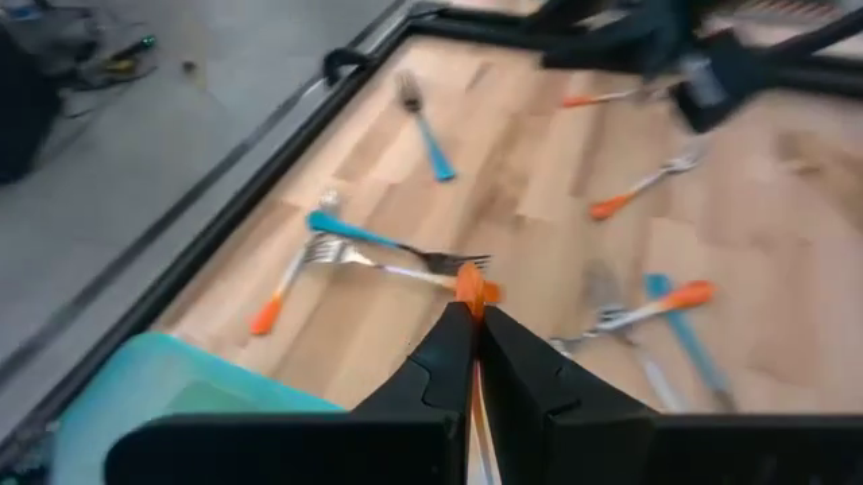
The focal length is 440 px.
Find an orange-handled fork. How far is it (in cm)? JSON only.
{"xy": [693, 294], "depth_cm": 38.0}
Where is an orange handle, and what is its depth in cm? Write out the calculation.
Position in the image: (267, 315)
Edge pixels: (254, 335), (281, 299)
Apparent span = sqrt((281 - 254)**2 + (335 - 299)**2) = 45 px
Actual span ~ 3.9 cm
Depth = focal length * actual span / apparent span = 440 * 3.9 / 45 = 38.1 cm
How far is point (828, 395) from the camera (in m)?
0.33
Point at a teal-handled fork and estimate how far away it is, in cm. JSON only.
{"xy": [441, 263], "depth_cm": 42.0}
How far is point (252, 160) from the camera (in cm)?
185.5
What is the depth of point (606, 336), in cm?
36.7
